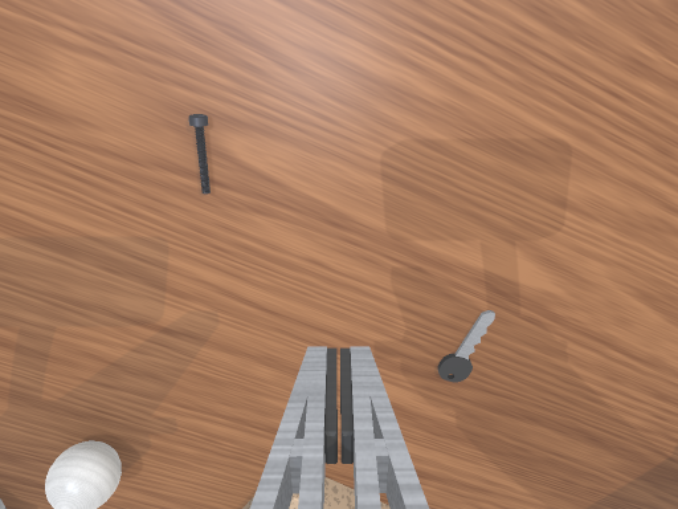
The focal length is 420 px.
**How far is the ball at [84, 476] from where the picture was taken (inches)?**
9.4

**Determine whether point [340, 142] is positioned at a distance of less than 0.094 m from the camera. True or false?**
false

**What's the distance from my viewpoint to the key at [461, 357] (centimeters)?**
23.2

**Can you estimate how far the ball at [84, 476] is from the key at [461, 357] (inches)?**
8.9

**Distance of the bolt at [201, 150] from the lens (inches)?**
7.0

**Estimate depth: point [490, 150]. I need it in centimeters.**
18.2

